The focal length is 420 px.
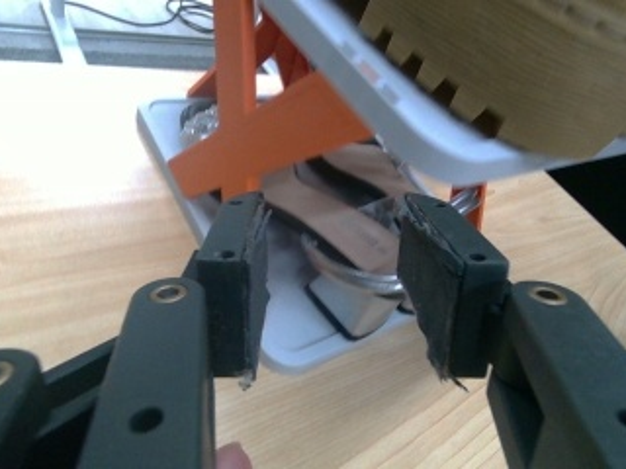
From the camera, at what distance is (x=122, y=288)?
0.808 ft

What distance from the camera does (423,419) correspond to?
0.268m

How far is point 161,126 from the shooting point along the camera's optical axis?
0.336 m

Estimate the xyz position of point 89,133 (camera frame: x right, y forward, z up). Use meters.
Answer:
(-0.169, 0.314, 0.076)

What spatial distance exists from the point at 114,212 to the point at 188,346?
0.807ft

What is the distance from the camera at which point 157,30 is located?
164.1cm

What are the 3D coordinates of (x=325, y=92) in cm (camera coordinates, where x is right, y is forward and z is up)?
(0.5, 17.2, 5.8)

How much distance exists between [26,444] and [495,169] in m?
0.149

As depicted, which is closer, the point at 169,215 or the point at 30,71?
the point at 169,215

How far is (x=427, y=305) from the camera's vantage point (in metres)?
0.094

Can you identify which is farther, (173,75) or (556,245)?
(556,245)

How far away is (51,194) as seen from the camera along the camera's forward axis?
26.8cm

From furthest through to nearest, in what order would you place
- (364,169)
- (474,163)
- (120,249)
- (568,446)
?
1. (364,169)
2. (120,249)
3. (474,163)
4. (568,446)

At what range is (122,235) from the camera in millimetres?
269

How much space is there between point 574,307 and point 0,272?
263 millimetres

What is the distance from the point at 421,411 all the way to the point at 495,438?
56 millimetres

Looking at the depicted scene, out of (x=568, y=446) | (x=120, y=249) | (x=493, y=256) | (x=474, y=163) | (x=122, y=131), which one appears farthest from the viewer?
(x=122, y=131)

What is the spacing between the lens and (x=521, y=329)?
0.226 feet

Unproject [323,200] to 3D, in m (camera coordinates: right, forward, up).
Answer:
(0.007, 0.295, 0.024)

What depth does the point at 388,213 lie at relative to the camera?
0.953ft

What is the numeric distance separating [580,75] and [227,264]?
0.129 metres

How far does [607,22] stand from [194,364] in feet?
0.496

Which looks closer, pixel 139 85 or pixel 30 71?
pixel 30 71
